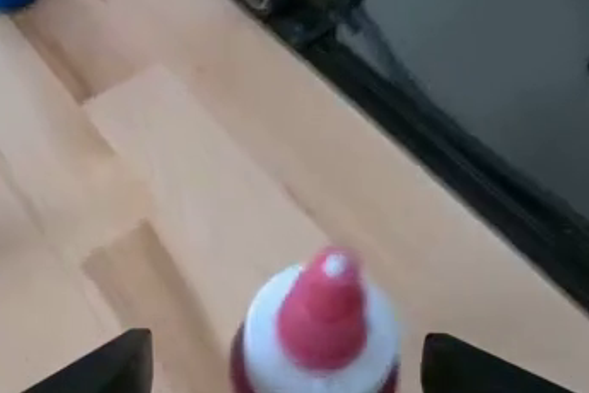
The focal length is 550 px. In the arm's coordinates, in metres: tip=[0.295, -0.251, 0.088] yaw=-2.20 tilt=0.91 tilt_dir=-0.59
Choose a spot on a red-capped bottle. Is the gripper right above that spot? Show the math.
Red-capped bottle: at (316, 368)
Where the gripper would land: (299, 361)
Gap right in the picture ≈ 0.002 m
Gap up in the picture ≈ -0.008 m
Picture right, in the arm's axes = (cos(yaw), sin(yaw)) = (cos(-2.20), sin(-2.20)) = (-0.589, -0.808)
Picture up, in the arm's axes = (-sin(yaw), cos(yaw)) = (0.808, -0.589)
Move = gap right × picture right + gap up × picture up = 0.002 × (-0.589, -0.808) + (-0.008) × (0.808, -0.589) = (-0.008, 0.003) m
New position = tip + move = (0.295, -0.251) + (-0.008, 0.003) = (0.287, -0.248) m
Distance to move = √((-0.008)² + 0.003²) = 0.009 m
Lined up (within 0.02 m)? 0.009 < 0.02, so yes
